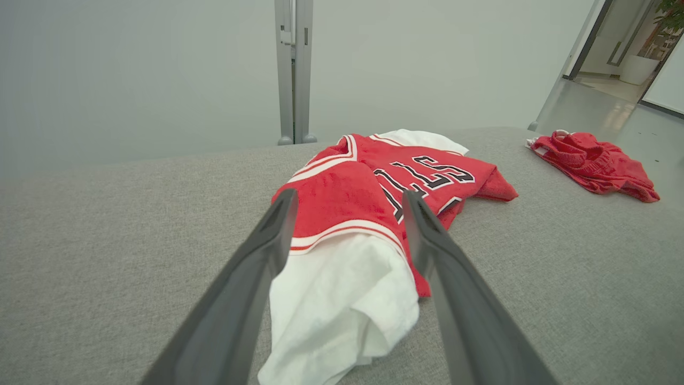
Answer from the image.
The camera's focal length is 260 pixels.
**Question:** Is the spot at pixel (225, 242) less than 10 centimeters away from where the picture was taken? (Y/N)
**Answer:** N

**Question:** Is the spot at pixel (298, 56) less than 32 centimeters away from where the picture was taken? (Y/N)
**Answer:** N

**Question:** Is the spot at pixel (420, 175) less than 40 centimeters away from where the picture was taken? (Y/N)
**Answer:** Y

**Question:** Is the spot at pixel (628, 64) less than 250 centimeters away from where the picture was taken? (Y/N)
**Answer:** N

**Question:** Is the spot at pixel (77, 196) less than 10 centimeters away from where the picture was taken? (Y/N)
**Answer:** N

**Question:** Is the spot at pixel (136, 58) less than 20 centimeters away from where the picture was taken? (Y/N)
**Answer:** N

